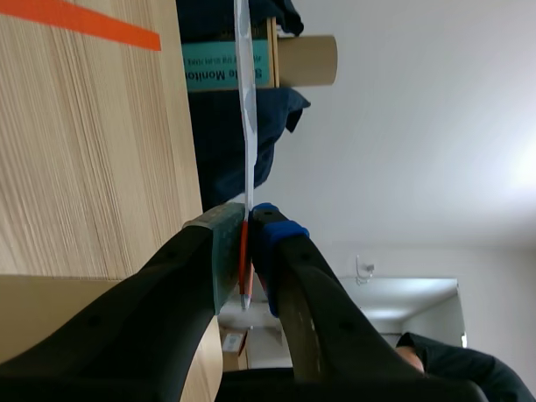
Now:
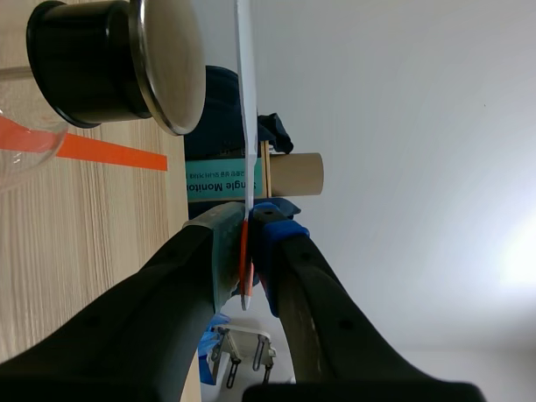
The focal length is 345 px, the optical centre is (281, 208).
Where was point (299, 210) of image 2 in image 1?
[308, 103]
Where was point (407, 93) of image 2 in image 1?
out of view
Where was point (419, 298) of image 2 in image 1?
[422, 200]
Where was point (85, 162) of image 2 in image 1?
[58, 30]
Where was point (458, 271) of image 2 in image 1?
[465, 173]
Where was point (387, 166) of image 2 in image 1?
[405, 58]
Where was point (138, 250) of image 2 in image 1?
[137, 143]
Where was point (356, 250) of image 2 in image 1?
[363, 151]
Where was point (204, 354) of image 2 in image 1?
hidden
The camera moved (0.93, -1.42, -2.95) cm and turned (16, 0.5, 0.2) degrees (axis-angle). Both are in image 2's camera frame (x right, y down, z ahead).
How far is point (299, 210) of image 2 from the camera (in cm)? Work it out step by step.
Match in image 1: (308, 103)
Lens distortion: small
Without the rotation = (308, 103) rotated by (-16, -0.5, -0.2) degrees = (304, 202)
Shift in y = 202 − 210 = -8 px, too small to triangulate
Depth by eye ≈ 71.5 cm
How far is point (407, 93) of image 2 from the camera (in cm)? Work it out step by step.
Match in image 1: out of view, so can't triangulate
Depth by eye ≈ 96.1 cm
